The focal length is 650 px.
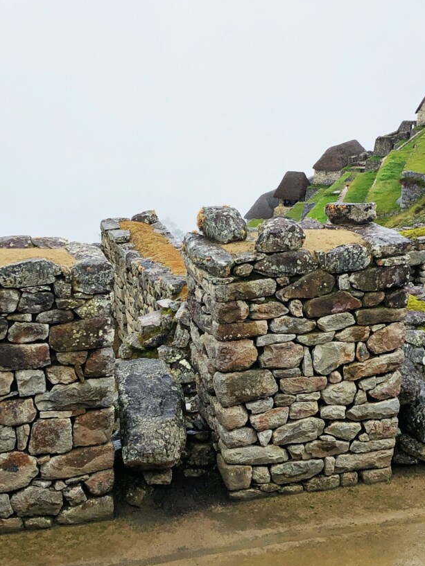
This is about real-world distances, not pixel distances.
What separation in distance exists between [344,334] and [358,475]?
6.15ft

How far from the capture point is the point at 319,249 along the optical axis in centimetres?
711

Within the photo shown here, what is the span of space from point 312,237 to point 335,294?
36.2 inches

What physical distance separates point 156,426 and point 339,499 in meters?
2.29

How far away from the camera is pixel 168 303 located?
11.0 m

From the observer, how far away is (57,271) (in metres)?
6.21

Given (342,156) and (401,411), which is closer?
(401,411)

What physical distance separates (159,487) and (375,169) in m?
57.9

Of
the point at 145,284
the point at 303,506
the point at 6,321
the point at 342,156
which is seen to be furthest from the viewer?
the point at 342,156

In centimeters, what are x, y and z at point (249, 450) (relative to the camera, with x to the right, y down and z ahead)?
(42, 188, 736)

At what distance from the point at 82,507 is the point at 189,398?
7.17 feet

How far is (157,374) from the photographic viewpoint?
8077mm

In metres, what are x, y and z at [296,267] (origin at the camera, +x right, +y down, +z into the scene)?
(0.89, -0.17, 6.84)

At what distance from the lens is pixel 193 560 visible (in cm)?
664

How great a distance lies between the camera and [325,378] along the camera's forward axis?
722 centimetres

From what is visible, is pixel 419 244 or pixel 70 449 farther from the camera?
pixel 419 244

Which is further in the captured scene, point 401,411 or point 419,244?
point 419,244

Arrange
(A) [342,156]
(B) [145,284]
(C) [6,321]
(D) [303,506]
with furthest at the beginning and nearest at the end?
(A) [342,156]
(B) [145,284]
(D) [303,506]
(C) [6,321]

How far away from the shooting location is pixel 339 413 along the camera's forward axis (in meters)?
7.40

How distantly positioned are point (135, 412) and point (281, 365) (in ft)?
5.69

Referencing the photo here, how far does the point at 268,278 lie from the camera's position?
270 inches

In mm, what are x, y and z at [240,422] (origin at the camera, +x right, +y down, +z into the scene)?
(308, 1540, 7216)

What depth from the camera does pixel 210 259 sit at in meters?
6.85
